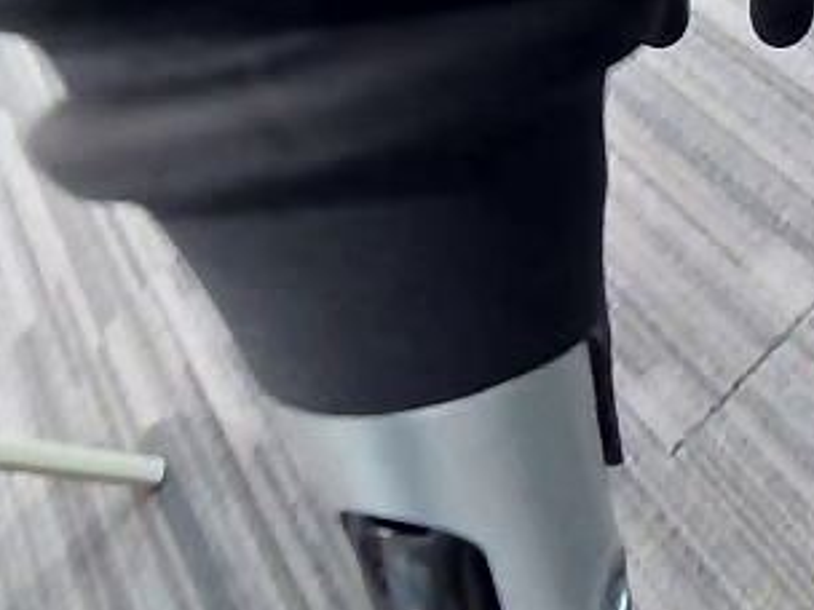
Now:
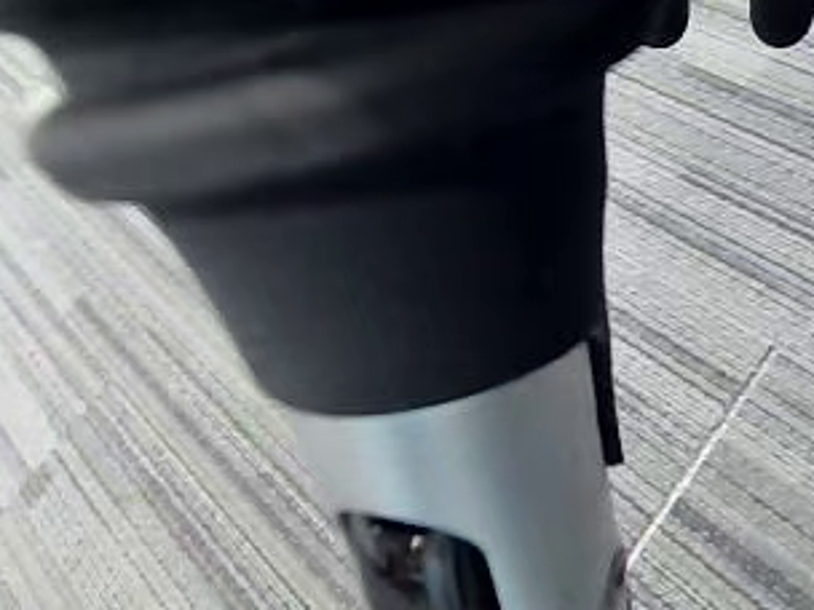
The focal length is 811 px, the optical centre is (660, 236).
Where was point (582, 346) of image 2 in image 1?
on the gripper
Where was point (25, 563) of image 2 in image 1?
hidden
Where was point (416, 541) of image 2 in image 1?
on the gripper
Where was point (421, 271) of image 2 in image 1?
on the gripper
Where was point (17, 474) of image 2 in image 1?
hidden
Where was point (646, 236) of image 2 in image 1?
out of view
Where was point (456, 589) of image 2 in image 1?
on the gripper
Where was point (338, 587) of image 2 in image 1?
hidden
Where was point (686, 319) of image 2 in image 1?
out of view
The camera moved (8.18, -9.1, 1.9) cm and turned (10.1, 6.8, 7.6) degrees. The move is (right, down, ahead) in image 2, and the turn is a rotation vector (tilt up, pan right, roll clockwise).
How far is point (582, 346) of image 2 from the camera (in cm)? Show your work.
Same point in image 1: it moves with the camera, so can't triangulate
Depth ≈ 6.2 cm
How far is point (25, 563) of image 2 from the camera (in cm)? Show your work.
Same point in image 1: hidden, so can't triangulate
Depth ≈ 64.0 cm
